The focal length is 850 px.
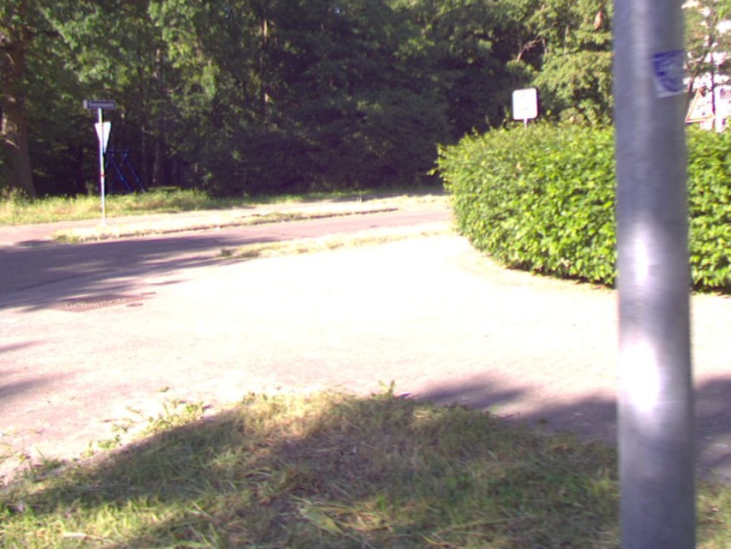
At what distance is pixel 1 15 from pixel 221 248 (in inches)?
675

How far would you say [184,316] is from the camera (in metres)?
8.50

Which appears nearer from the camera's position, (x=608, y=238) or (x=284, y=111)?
(x=608, y=238)

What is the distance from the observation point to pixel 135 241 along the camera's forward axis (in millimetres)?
19799

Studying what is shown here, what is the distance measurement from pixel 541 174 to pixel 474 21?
39969 millimetres

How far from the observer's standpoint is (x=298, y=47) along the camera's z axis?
40.0 meters

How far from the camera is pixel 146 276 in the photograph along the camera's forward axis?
1278 cm

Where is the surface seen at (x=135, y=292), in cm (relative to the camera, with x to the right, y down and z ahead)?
(-282, 22, 1041)

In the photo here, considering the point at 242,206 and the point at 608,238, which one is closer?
the point at 608,238

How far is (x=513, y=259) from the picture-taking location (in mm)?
9680

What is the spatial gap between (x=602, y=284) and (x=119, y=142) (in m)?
46.3

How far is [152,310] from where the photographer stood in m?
9.09

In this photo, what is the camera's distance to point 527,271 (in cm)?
991

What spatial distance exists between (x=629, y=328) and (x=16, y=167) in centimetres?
3104

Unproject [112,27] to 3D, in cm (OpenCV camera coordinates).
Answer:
(-763, -722, 2490)

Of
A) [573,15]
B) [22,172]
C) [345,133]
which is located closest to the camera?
[22,172]

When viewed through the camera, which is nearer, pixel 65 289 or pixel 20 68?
pixel 65 289

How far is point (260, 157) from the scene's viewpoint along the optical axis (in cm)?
3650

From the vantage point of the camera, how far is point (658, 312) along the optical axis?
23.3ft

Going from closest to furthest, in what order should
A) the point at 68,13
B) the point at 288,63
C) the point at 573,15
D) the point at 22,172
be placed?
the point at 68,13, the point at 22,172, the point at 288,63, the point at 573,15

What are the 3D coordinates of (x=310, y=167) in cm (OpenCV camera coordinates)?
(-232, -438, 3575)

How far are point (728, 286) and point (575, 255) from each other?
54.1 inches

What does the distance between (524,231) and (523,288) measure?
580 millimetres
